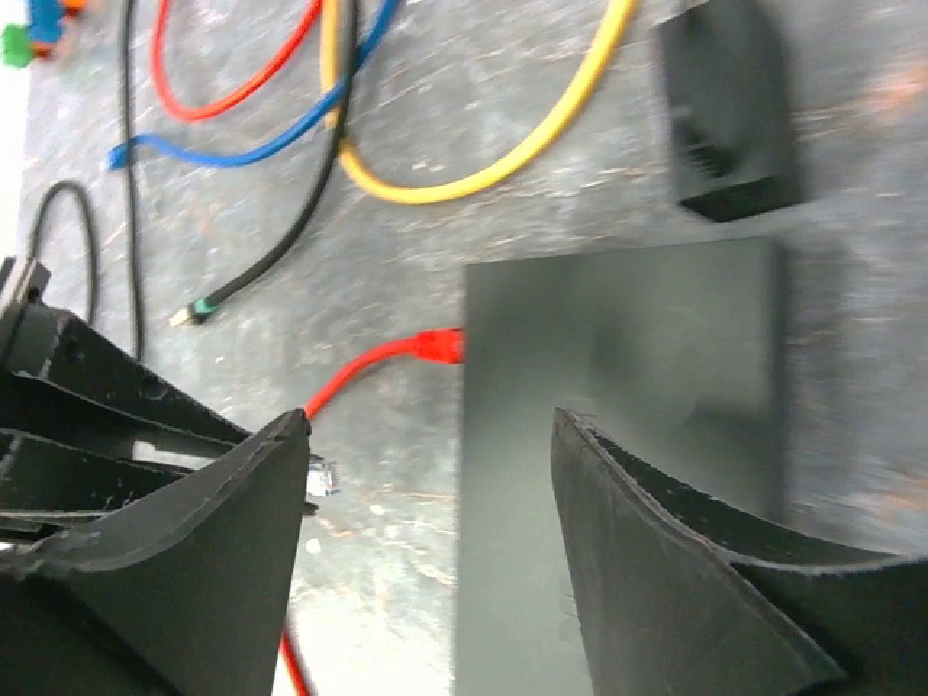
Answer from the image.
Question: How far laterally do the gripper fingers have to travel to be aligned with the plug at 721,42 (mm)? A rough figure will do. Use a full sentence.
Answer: The sideways correction needed to align the end effector with the plug at 721,42 is 71 mm to the right.

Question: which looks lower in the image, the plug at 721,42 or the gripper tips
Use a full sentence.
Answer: In the image, the gripper tips appear lower than the plug at 721,42.

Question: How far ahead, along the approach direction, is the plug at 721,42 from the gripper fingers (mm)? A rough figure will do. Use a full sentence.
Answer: Only counting the approach direction, the plug at 721,42 is forward of the fingertip plane by 73 mm.

